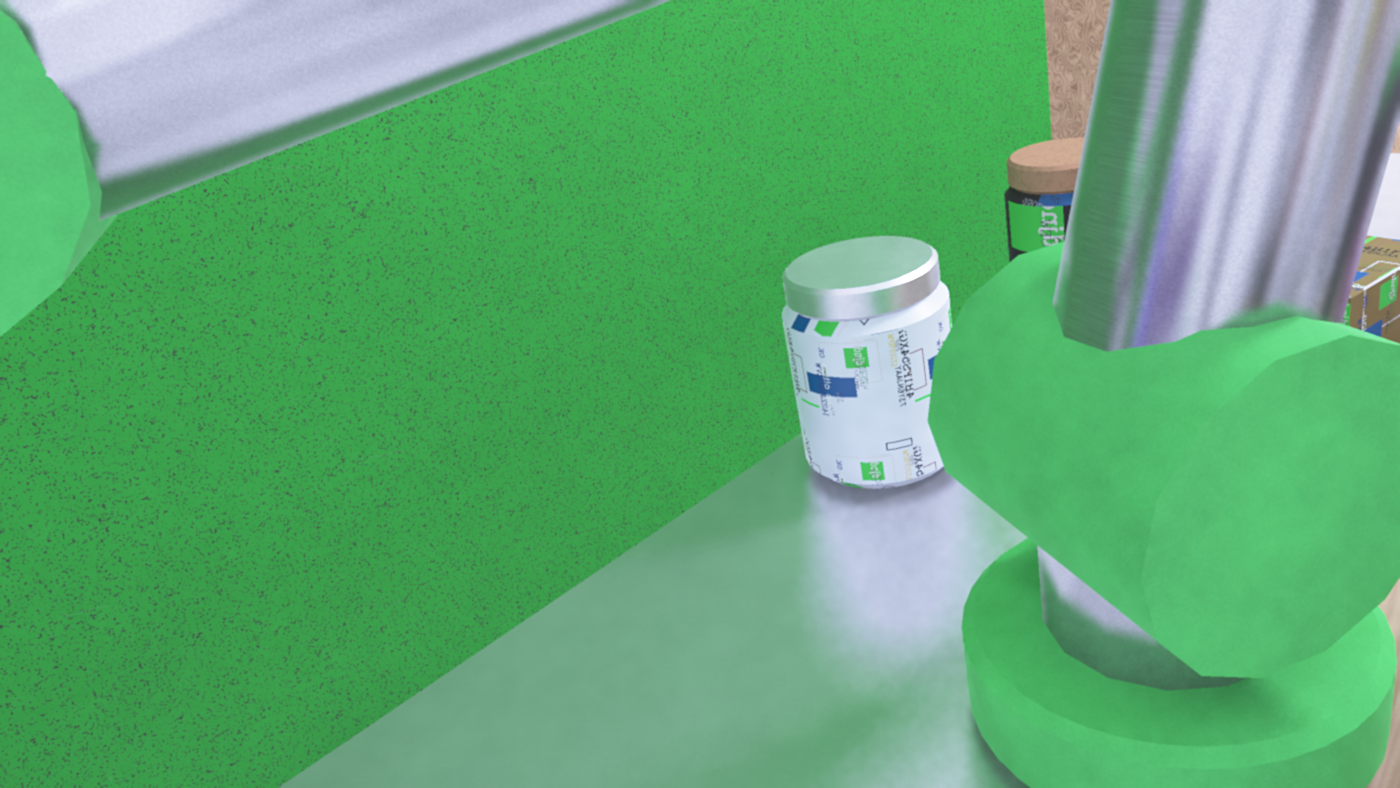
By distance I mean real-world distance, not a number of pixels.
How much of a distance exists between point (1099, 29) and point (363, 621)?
319.9 cm

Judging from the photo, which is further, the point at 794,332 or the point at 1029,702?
the point at 794,332

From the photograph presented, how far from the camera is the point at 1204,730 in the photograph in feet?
0.96

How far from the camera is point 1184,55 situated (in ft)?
0.83

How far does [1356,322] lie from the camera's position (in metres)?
0.42

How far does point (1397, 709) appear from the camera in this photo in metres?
0.33

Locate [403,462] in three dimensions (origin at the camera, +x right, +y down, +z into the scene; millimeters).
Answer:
(-159, 37, 580)

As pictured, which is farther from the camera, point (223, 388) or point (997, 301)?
point (223, 388)

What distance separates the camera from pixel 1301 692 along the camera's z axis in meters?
0.30

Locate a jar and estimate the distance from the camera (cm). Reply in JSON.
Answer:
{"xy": [866, 357], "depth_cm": 46.6}

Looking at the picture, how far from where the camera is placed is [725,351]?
2.407 ft

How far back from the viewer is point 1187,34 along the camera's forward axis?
25.2cm

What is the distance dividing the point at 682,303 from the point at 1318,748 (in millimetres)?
473

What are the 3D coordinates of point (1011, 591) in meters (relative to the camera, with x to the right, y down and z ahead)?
(0.104, 0.066, 0.360)

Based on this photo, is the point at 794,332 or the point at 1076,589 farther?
the point at 794,332

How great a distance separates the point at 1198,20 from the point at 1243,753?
7.33 inches

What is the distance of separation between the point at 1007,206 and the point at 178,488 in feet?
1.45

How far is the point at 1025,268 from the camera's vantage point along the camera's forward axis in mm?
328
